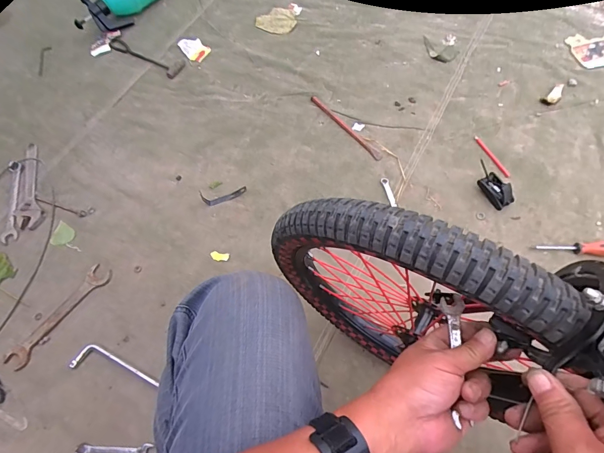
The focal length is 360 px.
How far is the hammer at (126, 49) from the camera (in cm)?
109.9
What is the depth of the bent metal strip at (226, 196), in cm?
93.2
